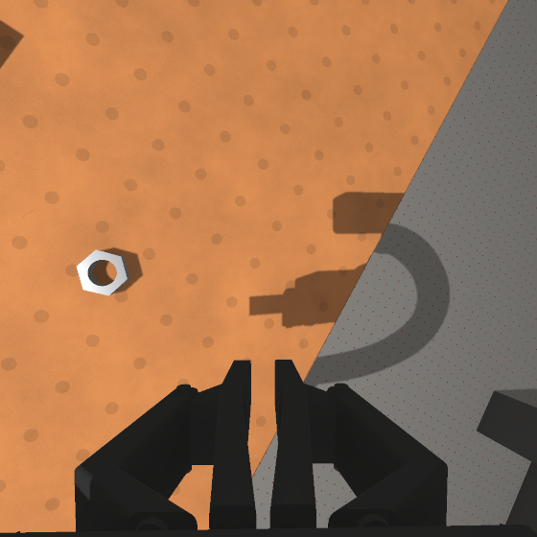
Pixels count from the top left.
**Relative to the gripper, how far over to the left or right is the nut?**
left: 108 mm

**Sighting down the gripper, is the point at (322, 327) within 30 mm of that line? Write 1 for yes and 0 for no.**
0

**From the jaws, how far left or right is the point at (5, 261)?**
left: 157 mm

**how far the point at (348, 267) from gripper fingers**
150 mm

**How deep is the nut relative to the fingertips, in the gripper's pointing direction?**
64 mm

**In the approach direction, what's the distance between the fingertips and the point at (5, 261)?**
61 mm

